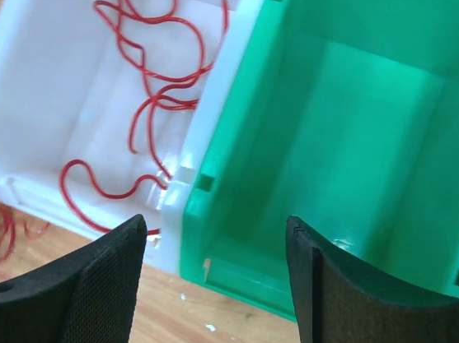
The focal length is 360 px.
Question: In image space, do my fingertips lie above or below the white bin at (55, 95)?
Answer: below

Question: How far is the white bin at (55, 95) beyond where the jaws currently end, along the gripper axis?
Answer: 95 millimetres

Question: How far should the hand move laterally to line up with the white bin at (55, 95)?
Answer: 101 millimetres left

